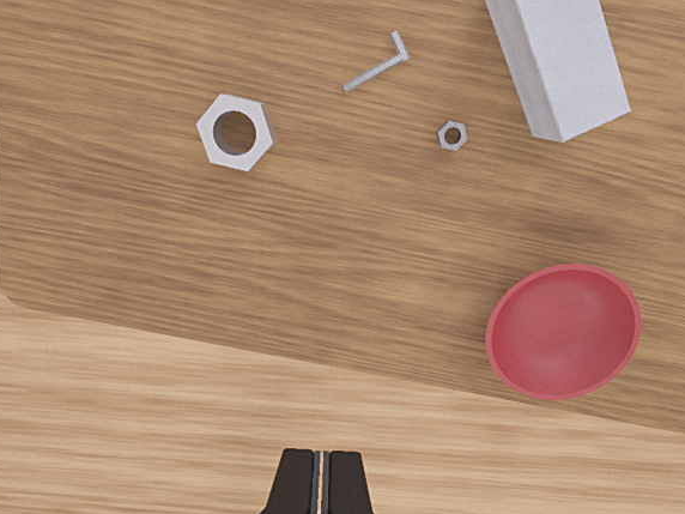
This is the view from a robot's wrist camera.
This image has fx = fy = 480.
- Range to the bowl located at x=563, y=332?
[A] 1634 mm
[B] 896 mm
[C] 269 mm
[D] 491 mm
- [C] 269 mm
- Is it more than 290 mm from the camera to the nut located at x=217, y=139?
[A] No
[B] Yes
- [A] No
- The hex key located at x=381, y=66 — depth?
[A] 227 mm
[B] 930 mm
[C] 459 mm
- [A] 227 mm
- Please report the distance between the lens and the block located at x=558, y=52.
[A] 195 mm
[B] 55 mm
[C] 103 mm
[D] 369 mm
- [A] 195 mm
- Tell me the distance from the viewpoint to the surface at x=189, y=496.
[A] 61 mm
[B] 183 mm
[C] 317 mm
[D] 106 mm
- [C] 317 mm
